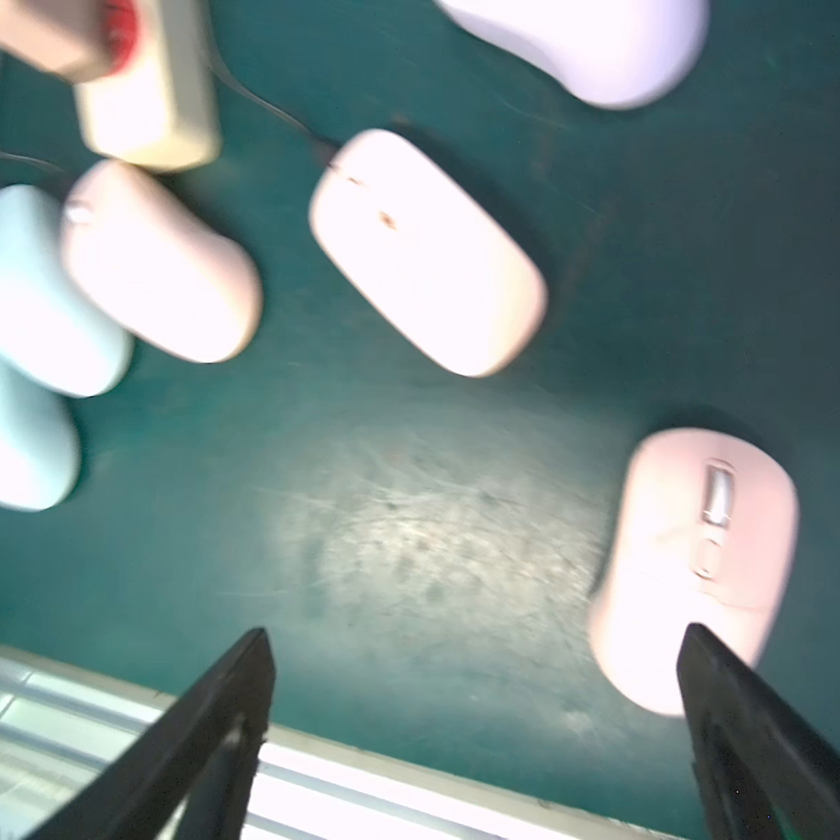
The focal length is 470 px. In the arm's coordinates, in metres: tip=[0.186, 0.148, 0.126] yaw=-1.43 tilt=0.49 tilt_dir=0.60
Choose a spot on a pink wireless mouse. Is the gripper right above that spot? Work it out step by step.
Pink wireless mouse: at (705, 540)
Where the gripper would land: (526, 514)
Error right in the picture ≈ 0.066 m
Error up in the picture ≈ 0.003 m
Picture right, in the arm's axes = (cos(yaw), sin(yaw)) = (cos(-1.43), sin(-1.43)) = (0.140, -0.990)
Picture up, in the arm's axes = (-sin(yaw), cos(yaw)) = (0.990, 0.140)
Move = error right · picture right + error up · picture up = 0.066 · (0.140, -0.990) + 0.003 · (0.990, 0.140) = (0.012, -0.065) m
New position = tip + move = (0.186, 0.148) + (0.012, -0.065) = (0.198, 0.083) m
Length of the move = √(0.012² + (-0.065)²) = 0.066 m
Lined up (within 0.02 m)? 0.066 ≥ 0.02, so no
